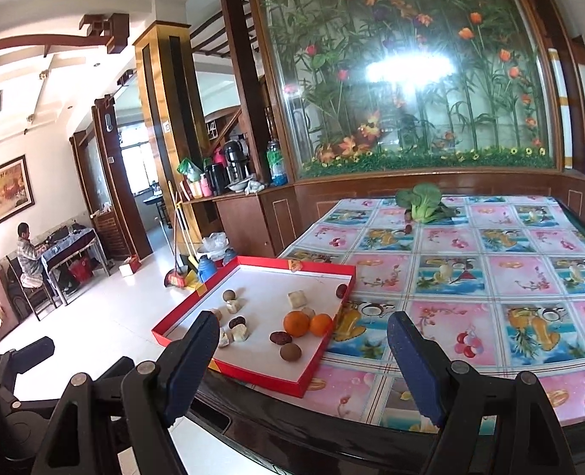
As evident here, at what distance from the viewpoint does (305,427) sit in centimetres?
20.0

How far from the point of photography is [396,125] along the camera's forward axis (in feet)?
4.464

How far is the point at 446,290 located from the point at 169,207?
7.777 feet

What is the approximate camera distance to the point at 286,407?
0.743 feet

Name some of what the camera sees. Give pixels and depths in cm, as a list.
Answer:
- leafy green vegetable [421,207]: 60.2 cm
- flowered cloth [498,279]: 33.4 cm

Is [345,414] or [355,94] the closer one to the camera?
[345,414]

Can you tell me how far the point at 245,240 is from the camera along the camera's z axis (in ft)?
6.326

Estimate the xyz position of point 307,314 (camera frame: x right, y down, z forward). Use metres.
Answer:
(0.020, 0.107, 0.353)

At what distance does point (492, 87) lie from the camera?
38.80 inches

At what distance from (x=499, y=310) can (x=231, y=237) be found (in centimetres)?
188.1

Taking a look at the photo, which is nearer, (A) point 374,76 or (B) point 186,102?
(A) point 374,76

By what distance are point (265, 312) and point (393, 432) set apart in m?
0.270

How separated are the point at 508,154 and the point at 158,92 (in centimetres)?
267.7

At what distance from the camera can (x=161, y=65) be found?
5.652ft

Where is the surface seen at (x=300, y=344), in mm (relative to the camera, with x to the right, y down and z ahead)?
(9, 138, 320)

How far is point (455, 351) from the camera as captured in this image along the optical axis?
24.6 cm

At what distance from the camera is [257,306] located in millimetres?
416

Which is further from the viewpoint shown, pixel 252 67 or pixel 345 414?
pixel 252 67
